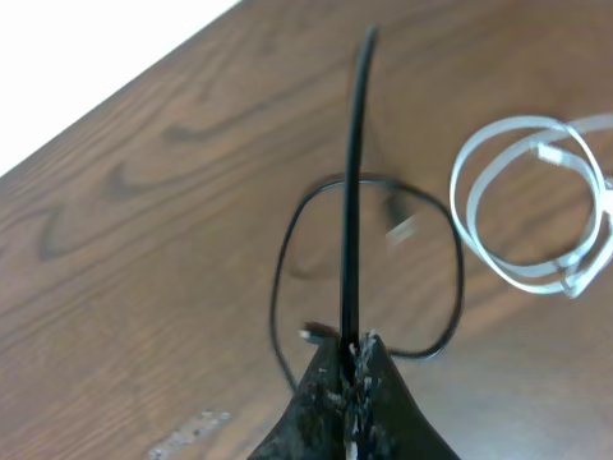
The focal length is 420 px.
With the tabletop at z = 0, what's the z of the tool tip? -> To bring its tips level with the tabletop, the hand must descend 23.8 cm.
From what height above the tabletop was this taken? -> The camera is 33.4 cm above the tabletop.
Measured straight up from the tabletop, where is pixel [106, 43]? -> Pixel [106, 43] is 4.9 cm above the tabletop.
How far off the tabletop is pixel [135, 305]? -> Pixel [135, 305] is 0.0 cm above the tabletop.
